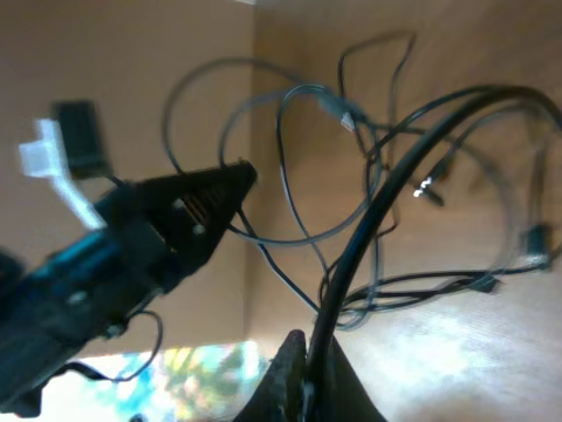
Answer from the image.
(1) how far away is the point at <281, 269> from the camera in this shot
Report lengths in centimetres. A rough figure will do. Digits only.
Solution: 71
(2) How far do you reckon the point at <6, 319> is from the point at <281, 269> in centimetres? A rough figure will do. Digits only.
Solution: 51
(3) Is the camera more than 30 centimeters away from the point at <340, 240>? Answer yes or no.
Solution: Yes
